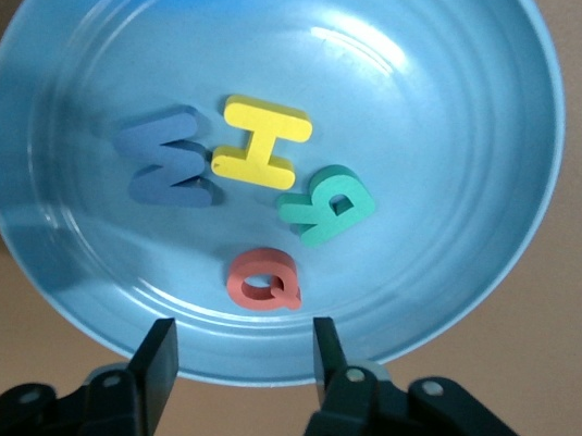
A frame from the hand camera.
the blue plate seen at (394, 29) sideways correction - 5.0 cm to the right
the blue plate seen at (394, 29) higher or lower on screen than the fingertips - higher
